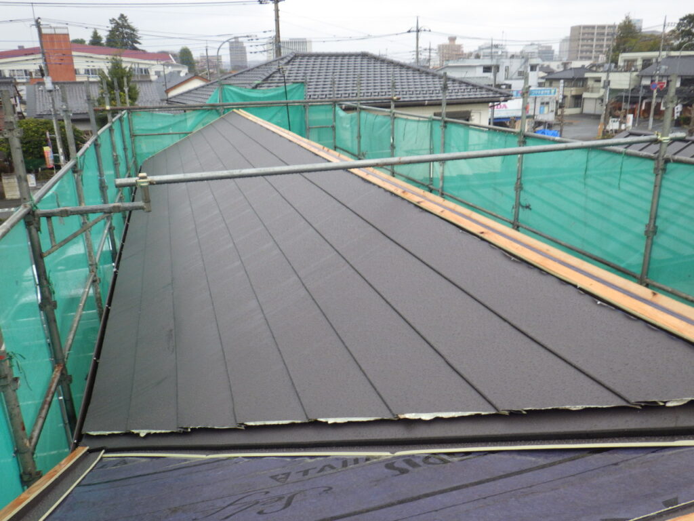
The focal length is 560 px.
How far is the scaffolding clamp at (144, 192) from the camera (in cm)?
312.0
